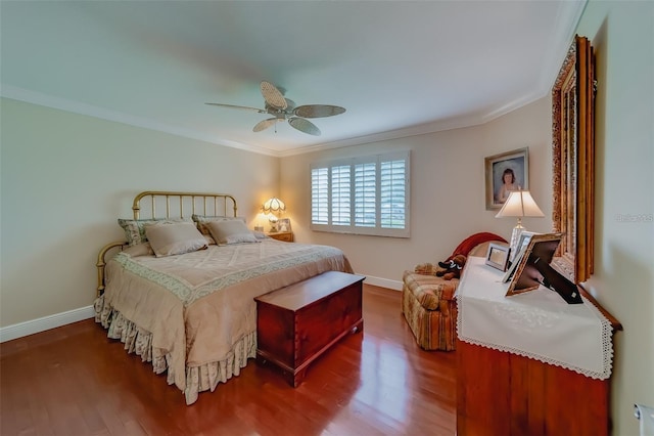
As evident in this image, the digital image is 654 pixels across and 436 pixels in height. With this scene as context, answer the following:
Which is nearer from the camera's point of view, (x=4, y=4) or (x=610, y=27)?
(x=610, y=27)

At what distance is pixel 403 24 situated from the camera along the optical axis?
1604 mm

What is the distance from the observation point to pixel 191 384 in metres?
1.70

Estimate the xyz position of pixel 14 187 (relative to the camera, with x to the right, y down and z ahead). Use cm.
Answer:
(-306, -30, 248)

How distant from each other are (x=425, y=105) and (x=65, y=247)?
433cm

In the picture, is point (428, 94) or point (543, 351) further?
point (428, 94)

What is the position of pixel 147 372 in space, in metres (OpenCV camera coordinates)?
(-1.43, 1.22, 2.02)

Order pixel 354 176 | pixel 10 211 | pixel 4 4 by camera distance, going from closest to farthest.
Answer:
pixel 4 4, pixel 10 211, pixel 354 176

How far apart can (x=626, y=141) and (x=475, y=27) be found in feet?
3.92

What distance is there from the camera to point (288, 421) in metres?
1.55

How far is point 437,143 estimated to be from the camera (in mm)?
3504

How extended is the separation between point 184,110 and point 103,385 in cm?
277

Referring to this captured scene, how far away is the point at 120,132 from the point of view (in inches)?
124

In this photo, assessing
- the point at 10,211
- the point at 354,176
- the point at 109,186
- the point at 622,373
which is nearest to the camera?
the point at 622,373

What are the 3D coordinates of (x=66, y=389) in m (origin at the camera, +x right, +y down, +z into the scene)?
(-1.87, 1.23, 1.82)

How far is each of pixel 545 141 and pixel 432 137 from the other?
1370mm

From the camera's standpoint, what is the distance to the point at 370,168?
4066mm

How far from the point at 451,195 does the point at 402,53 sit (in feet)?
6.89

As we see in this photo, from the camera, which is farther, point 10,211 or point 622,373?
point 10,211

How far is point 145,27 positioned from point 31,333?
10.4ft

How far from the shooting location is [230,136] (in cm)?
412

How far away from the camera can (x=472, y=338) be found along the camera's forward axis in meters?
1.18

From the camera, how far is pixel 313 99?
2.70 metres
